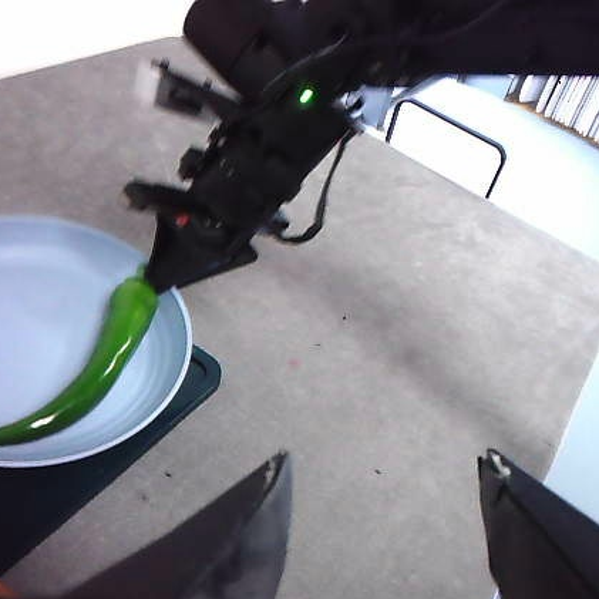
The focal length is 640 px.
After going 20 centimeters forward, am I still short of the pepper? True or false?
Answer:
True.
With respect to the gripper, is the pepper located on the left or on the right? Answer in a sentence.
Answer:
To center on the pepper, the arm must translate left.
